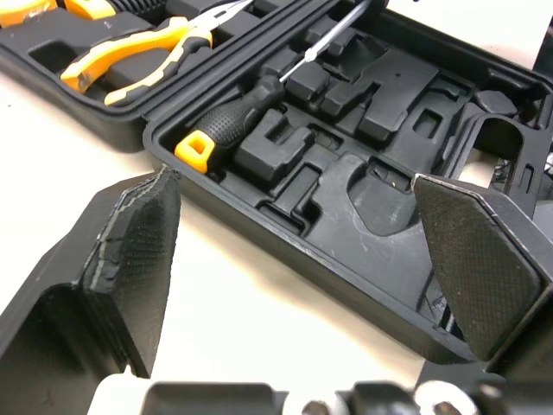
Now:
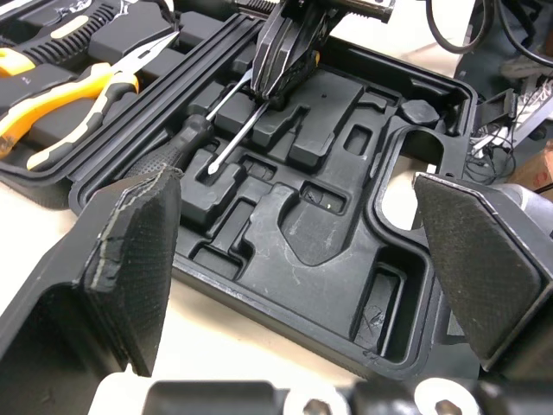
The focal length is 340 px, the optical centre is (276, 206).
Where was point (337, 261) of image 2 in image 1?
[406, 235]
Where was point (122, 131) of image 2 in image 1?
[196, 82]
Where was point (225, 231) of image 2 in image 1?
[289, 193]
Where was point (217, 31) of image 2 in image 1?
[292, 1]
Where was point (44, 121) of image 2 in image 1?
[122, 64]
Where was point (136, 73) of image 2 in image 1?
[211, 31]
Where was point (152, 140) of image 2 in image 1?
[224, 94]
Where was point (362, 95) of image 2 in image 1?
[435, 80]
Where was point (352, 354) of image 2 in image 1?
[422, 327]
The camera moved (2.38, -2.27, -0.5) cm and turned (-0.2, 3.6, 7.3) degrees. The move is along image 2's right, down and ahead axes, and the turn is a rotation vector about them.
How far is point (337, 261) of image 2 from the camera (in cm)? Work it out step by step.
Same point in image 1: (406, 235)
Lens distortion: small
With the camera's turn undone = (406, 235) rotated by (0.2, -3.6, -7.3) degrees = (385, 218)
Parallax in x = 385 − 337 = 48 px
Pixels from centre = 385 − 276 = 109 px
Depth = (focal length × move right − pixels from centre × move ahead) ÷ parallax = (340 × 2.38 − 109 × (-0.5)) ÷ 48 = (809.2 − (-54.5)) ÷ 48 = 863.7 ÷ 48 = 18.0 cm
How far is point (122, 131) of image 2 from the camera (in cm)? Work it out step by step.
Same point in image 1: (196, 82)
Lens distortion: small
With the camera's turn undone = (196, 82) rotated by (0.2, -3.6, -7.3) degrees = (157, 91)
Parallax in y = 91 − 131 = -40 px
Pixels from centre = 91 − 206 = -115 px
Depth = (focal length × move down − pixels from centre × move ahead) ÷ parallax = (340 × (-2.27) − (-115) × (-0.5)) ÷ (-40) = (-771.8 − 57.5) ÷ (-40) = -829.3 ÷ (-40) = 20.7 cm
